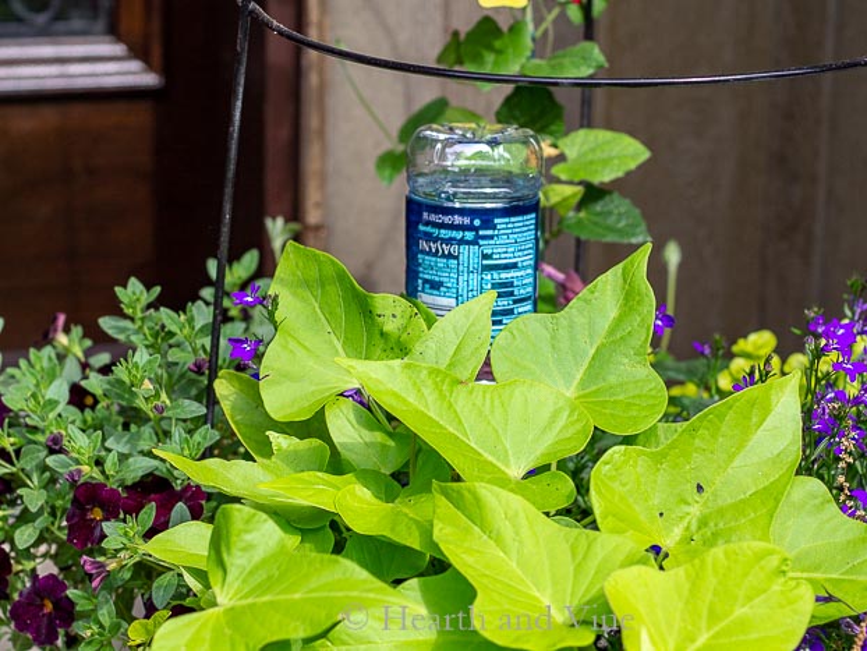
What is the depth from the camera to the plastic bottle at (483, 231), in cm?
169.9
